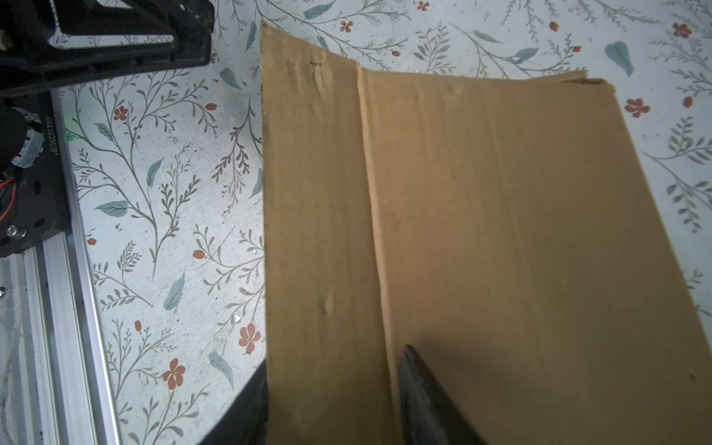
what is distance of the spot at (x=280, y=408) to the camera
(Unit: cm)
approx. 7.3cm
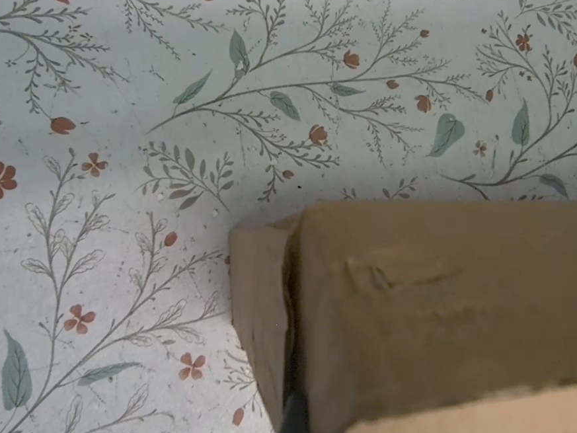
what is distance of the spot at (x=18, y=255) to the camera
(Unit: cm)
approx. 23.8cm
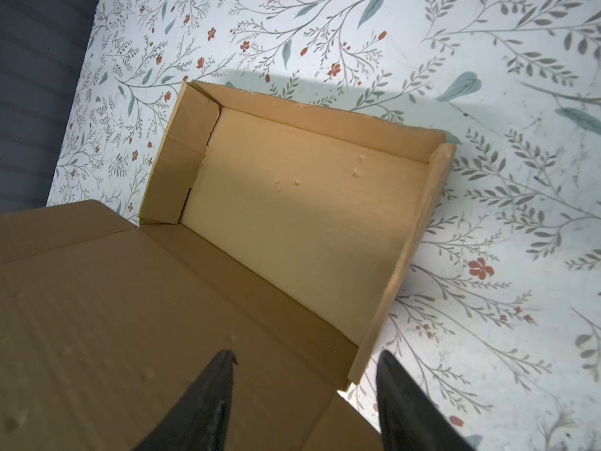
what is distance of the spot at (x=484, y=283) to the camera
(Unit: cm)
approx. 18.1cm
